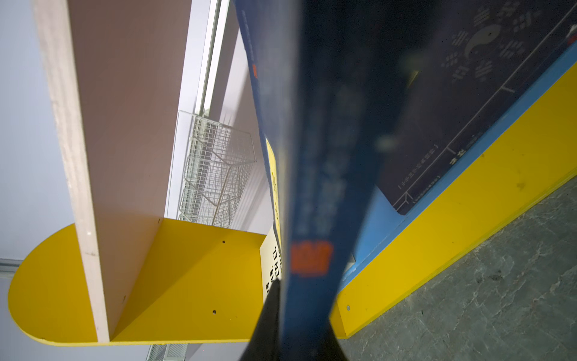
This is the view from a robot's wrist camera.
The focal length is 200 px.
From where this photo was taken, how far away is point (x=514, y=182)?
=> 230mm
For this photo, is point (x=225, y=246) or point (x=163, y=43) closer to the camera?
=> Point (x=163, y=43)
what's the real distance point (x=514, y=182) to point (x=225, y=246)
=> 455mm
